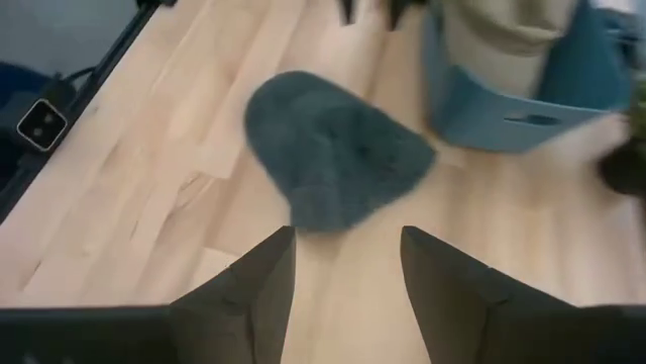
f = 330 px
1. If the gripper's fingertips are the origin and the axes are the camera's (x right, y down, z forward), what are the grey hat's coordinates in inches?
(0.5, -1.7, 9.3)
